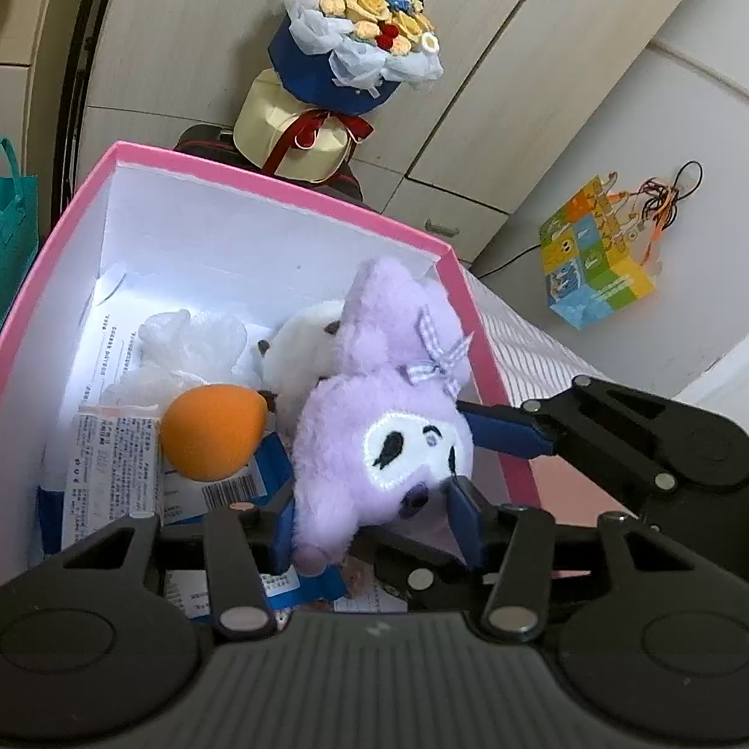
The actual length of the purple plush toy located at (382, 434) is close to 0.09 m.
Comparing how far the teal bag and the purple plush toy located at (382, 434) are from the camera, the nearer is the purple plush toy.
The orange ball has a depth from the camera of 0.17 m.
